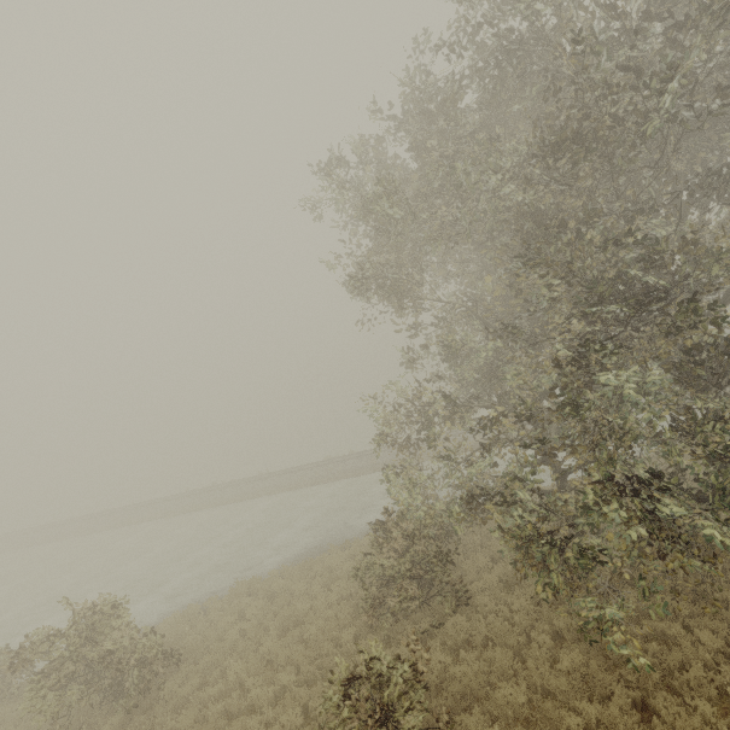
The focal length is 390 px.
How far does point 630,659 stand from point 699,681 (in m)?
1.28

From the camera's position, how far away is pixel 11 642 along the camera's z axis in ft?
57.6

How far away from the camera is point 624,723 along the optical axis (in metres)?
6.67

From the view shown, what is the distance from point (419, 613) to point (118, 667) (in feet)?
26.1

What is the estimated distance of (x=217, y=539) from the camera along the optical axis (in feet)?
79.4

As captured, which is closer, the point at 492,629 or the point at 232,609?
the point at 492,629

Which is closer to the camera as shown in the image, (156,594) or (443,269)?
(443,269)

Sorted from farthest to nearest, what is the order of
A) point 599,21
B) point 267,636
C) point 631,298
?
point 267,636 > point 599,21 > point 631,298

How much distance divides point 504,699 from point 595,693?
6.08 ft

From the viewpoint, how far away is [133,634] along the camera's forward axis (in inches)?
405

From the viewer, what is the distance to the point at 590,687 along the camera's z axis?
7.68 meters

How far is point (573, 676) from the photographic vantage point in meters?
8.04

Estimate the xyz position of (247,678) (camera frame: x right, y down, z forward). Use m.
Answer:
(-3.05, 8.18, 9.99)

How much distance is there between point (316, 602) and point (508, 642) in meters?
6.60

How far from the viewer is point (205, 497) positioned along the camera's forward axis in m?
33.7

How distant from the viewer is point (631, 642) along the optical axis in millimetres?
8643

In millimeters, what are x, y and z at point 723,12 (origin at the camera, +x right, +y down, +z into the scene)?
(5165, -5071, 5580)

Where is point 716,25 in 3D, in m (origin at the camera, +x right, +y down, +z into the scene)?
(5.33, -5.14, 5.88)

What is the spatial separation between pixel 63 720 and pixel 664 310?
1773cm

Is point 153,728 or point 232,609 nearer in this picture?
point 153,728

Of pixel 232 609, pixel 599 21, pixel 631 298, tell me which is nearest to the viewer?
pixel 631 298
